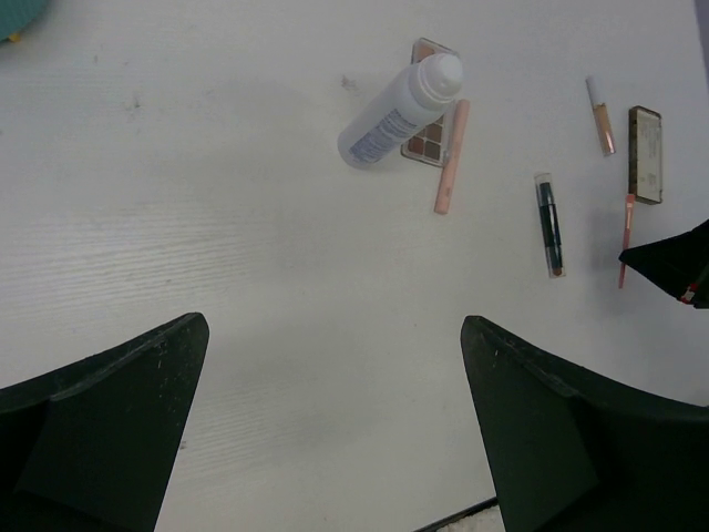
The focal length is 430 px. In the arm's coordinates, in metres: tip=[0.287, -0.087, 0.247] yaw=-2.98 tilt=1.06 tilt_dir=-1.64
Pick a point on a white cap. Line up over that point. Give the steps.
White cap: at (437, 80)
Spot straight below the gripper: (239, 325)
Gap right in the image ≈ 0.099 m
Gap up in the image ≈ 0.157 m
Image right, in the arm's axes = (cos(yaw), sin(yaw)) = (cos(-2.98), sin(-2.98)) = (-0.987, -0.161)
Image up, in the arm's axes = (-sin(yaw), cos(yaw)) = (0.161, -0.987)
Move = gap right · image right + gap up · image up = 0.099 · (-0.987, -0.161) + 0.157 · (0.161, -0.987) = (-0.072, -0.171) m
New position = tip + move = (0.287, -0.087) + (-0.072, -0.171) = (0.215, -0.258) m
Distance to move = √((-0.072)² + (-0.171)²) = 0.186 m
Lined up already (within 0.02 m)? 0.186 ≥ 0.02, so no
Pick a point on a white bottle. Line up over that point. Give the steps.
White bottle: at (419, 94)
Spot straight below the gripper: (239, 325)
Gap right in the image ≈ 0.094 m
Gap up in the image ≈ 0.154 m
Image right, in the arm's axes = (cos(yaw), sin(yaw)) = (cos(-2.98), sin(-2.98)) = (-0.987, -0.161)
Image up, in the arm's axes = (-sin(yaw), cos(yaw)) = (0.161, -0.987)
Move = gap right · image right + gap up · image up = 0.094 · (-0.987, -0.161) + 0.154 · (0.161, -0.987) = (-0.068, -0.167) m
New position = tip + move = (0.287, -0.087) + (-0.068, -0.167) = (0.219, -0.254) m
Distance to move = √((-0.068)² + (-0.167)²) = 0.180 m
Lined up already (within 0.02 m)? 0.180 ≥ 0.02, so no
